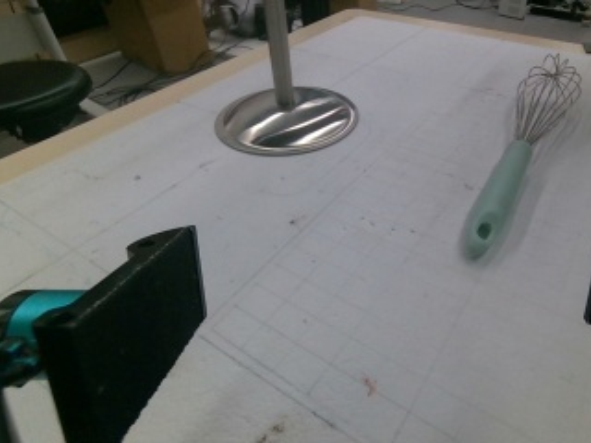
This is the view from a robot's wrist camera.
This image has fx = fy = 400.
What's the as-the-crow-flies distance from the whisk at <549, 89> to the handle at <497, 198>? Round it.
Approximately 0.27m
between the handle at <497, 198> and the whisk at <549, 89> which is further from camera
The whisk
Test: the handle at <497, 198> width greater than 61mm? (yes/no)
No
